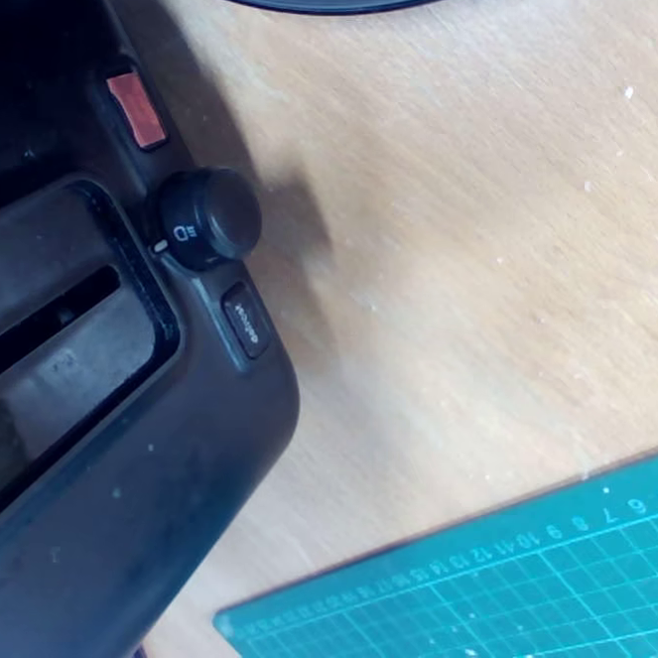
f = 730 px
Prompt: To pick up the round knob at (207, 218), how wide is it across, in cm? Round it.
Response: Approximately 4 centimeters

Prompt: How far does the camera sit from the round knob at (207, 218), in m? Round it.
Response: Approximately 0.25 meters

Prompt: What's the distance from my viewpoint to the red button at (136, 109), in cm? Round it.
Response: Approximately 26 centimeters

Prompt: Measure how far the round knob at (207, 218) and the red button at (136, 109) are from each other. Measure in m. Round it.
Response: Approximately 0.05 meters

